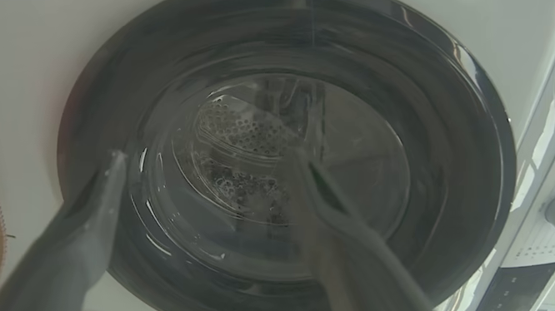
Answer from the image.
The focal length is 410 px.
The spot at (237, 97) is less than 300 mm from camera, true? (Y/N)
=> N.
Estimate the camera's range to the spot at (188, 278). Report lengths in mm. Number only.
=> 508
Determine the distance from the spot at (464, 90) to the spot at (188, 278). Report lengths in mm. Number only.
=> 366
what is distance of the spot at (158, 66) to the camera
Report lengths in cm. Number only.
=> 38.9
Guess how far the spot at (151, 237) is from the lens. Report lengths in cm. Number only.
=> 48.7
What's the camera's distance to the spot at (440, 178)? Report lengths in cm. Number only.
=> 44.8
